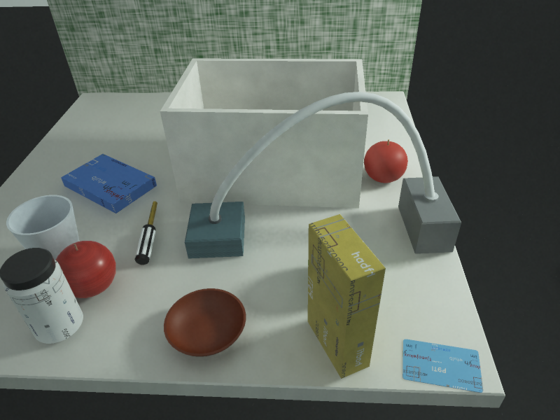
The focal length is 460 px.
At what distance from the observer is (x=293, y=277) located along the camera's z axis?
2.102 feet

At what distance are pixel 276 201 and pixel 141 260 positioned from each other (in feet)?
0.77

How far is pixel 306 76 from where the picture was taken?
81.6 centimetres

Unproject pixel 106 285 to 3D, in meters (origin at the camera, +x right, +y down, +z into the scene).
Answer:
(-0.230, 0.100, 0.608)

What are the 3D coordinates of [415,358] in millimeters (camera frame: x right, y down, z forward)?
(158, 173, 537)

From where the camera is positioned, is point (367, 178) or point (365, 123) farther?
point (367, 178)

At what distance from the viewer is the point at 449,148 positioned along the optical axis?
98.65 inches

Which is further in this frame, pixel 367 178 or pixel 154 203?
pixel 367 178

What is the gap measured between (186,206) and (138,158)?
191 mm

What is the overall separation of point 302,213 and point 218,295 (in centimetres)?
21.7

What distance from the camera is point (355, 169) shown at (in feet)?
2.31

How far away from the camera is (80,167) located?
0.83 meters

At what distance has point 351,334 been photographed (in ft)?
1.54

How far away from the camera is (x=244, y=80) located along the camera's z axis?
831 millimetres

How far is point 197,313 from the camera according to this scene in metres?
0.59

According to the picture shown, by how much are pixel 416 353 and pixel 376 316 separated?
0.11 meters
